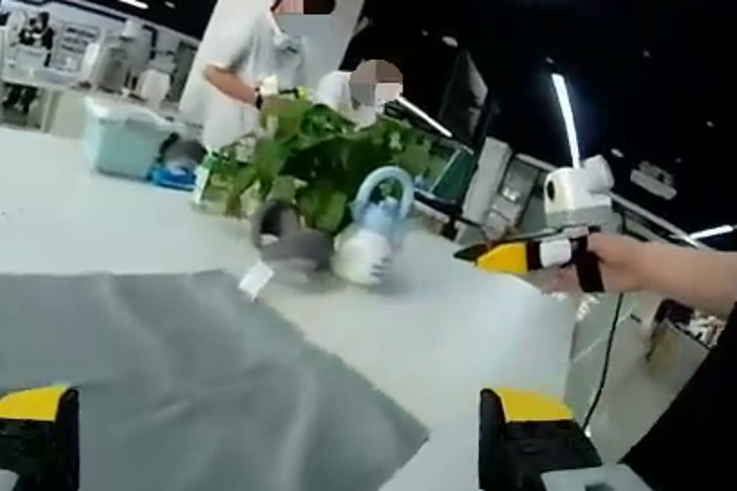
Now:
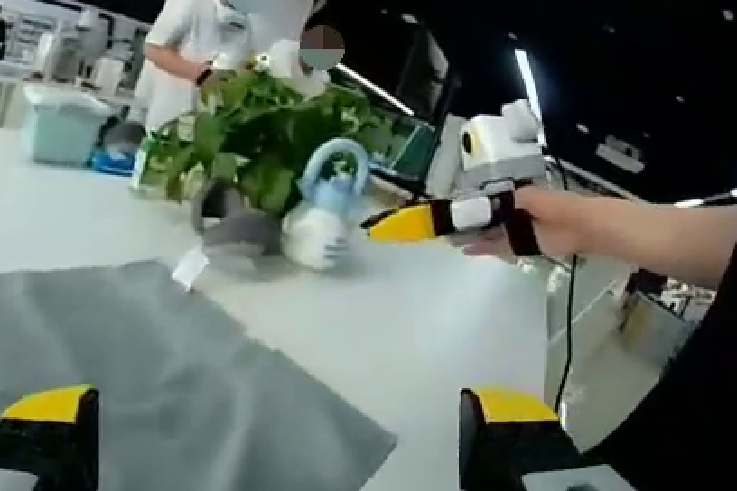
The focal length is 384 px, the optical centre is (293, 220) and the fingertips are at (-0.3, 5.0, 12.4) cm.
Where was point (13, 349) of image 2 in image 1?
[111, 341]
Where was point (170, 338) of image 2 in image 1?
[244, 338]
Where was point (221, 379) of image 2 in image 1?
[289, 373]
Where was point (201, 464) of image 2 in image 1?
[275, 441]
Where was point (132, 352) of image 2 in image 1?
[214, 349]
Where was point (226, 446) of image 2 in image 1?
[294, 430]
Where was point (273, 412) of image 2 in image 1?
[332, 403]
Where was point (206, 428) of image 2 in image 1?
[278, 413]
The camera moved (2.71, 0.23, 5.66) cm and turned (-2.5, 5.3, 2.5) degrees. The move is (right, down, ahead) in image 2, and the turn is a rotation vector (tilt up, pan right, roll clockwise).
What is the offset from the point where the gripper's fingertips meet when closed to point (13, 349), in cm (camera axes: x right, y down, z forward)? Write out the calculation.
Match in image 1: (111, 341)
Lens distortion: too large to triangulate
Depth ≈ 21.4 cm
Right of the camera ≈ -20.5 cm
Down from the camera ≈ 9.4 cm
Offset = (right, down, depth) - fingertips = (-20.5, 9.4, 21.4) - (-0.3, 5.0, 12.4) = (-20.2, 4.4, 9.0) cm
Would the fingertips close on that exact spot? no
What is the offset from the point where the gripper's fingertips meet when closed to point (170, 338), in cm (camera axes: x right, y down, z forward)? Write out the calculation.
Match in image 1: (244, 338)
Lens distortion: too large to triangulate
Depth ≈ 31.4 cm
Right of the camera ≈ -10.8 cm
Down from the camera ≈ 10.4 cm
Offset = (right, down, depth) - fingertips = (-10.8, 10.4, 31.4) - (-0.3, 5.0, 12.4) = (-10.5, 5.4, 19.0) cm
Would the fingertips close on that exact spot? no
